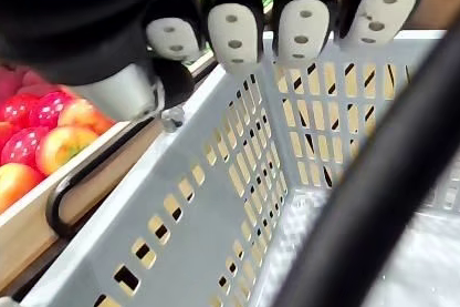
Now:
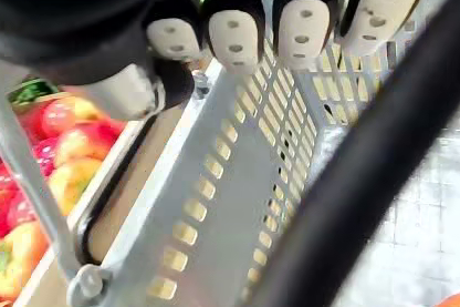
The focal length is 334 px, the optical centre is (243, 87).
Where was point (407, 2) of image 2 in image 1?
on the gripper
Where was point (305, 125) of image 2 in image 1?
[277, 181]
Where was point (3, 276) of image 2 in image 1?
out of view
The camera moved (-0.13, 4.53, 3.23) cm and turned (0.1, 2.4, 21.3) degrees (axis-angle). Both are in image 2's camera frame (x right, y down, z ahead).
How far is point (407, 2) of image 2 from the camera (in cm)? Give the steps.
Match in image 1: it moves with the camera, so can't triangulate
Depth by eye ≈ 8.1 cm
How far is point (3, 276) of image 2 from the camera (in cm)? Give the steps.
Match in image 1: out of view, so can't triangulate
Depth by eye ≈ 37.0 cm
